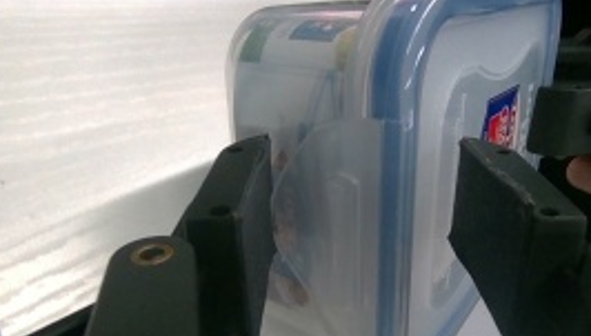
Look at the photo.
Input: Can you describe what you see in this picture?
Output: A clear plastic container with a blue-edged lid sits between the dark jaws of a gripper, with a pale, whitish surface to the left.
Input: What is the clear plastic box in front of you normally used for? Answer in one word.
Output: Storage
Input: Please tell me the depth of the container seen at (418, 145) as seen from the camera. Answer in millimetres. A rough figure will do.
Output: 99 millimetres
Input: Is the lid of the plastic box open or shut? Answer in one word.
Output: Shut
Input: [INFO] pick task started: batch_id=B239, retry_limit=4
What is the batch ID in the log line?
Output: The batch ID is B239.
